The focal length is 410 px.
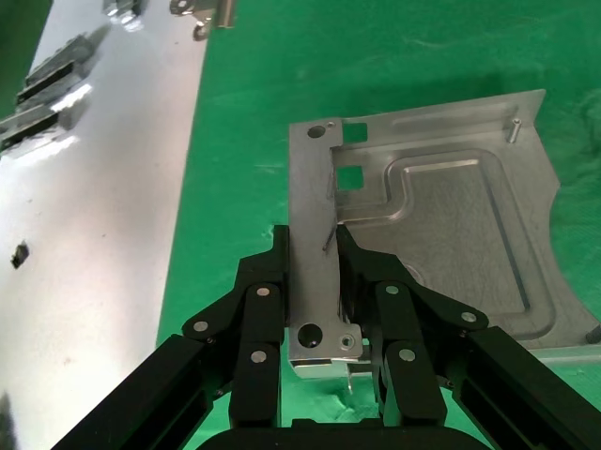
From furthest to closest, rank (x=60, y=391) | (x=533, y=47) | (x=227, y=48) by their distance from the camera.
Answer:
(x=60, y=391)
(x=227, y=48)
(x=533, y=47)

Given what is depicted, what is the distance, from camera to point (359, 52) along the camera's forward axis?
275mm

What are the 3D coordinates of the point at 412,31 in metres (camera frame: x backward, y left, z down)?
(-0.265, -0.072, -0.124)

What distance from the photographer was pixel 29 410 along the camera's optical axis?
1.711 feet

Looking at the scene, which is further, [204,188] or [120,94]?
[120,94]

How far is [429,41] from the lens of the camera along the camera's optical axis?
257mm

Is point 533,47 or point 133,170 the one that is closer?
point 533,47

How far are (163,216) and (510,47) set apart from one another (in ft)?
1.25

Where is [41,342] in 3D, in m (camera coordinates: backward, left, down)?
(-0.540, 0.355, 0.162)

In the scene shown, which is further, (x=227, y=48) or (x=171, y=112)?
(x=171, y=112)

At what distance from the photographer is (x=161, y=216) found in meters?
0.48

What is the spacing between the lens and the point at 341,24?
0.29m

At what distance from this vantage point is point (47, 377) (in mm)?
520

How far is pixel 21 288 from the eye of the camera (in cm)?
58.8

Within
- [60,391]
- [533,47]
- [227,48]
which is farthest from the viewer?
[60,391]

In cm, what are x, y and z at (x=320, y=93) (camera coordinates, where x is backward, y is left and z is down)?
(-27.6, -1.3, -8.9)

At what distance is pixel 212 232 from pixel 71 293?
367mm

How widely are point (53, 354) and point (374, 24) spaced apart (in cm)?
54.4

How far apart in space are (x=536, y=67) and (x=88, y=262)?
52.2 centimetres

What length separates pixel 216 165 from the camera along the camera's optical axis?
29.0cm

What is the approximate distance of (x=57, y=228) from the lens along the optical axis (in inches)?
22.41

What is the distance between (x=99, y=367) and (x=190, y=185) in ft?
1.05

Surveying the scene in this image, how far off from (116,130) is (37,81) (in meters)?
0.21
